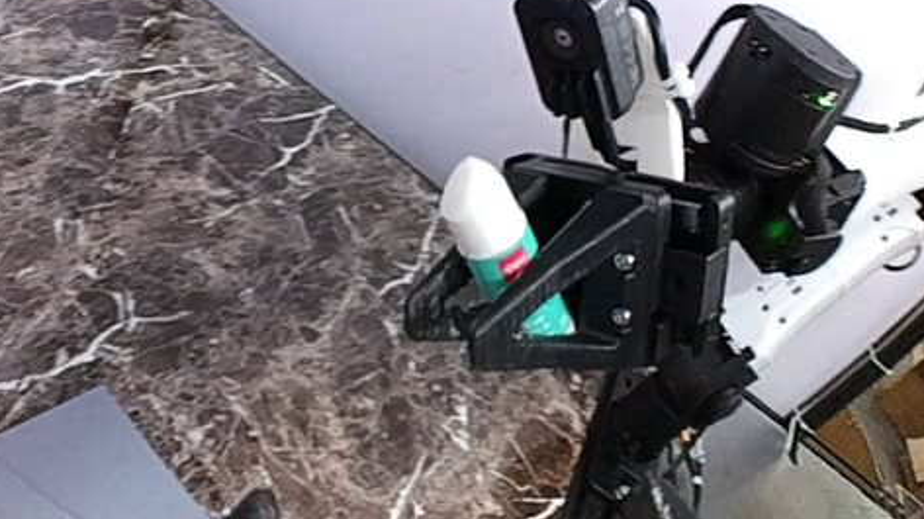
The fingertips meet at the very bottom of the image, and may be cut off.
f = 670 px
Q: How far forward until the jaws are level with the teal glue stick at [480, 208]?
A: 11.3 cm
